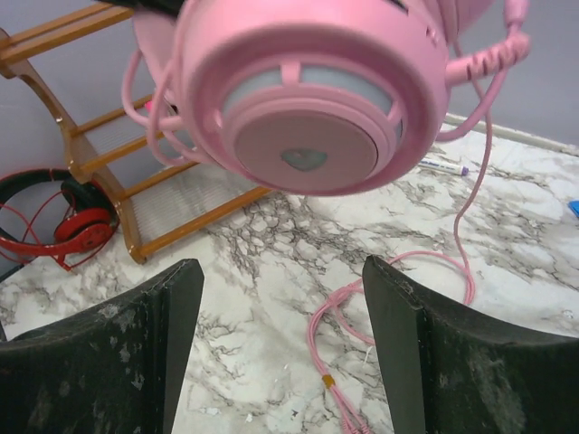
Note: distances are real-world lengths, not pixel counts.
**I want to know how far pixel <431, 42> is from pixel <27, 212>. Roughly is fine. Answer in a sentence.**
The direct distance between pixel <431, 42> and pixel <27, 212> works out to 71 cm.

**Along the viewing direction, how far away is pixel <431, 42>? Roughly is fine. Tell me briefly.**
From the lens, pixel <431, 42> is about 11 cm away.

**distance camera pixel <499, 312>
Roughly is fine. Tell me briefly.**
In camera coordinates, pixel <499, 312> has a depth of 37 cm.

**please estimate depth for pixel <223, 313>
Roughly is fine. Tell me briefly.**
The camera sees pixel <223, 313> at a depth of 44 cm.

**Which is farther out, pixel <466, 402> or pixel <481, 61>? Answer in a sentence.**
Between pixel <466, 402> and pixel <481, 61>, the object deeper in the scene is pixel <481, 61>.

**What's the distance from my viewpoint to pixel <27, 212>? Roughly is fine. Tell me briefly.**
Measured from the camera, pixel <27, 212> is 61 cm away.

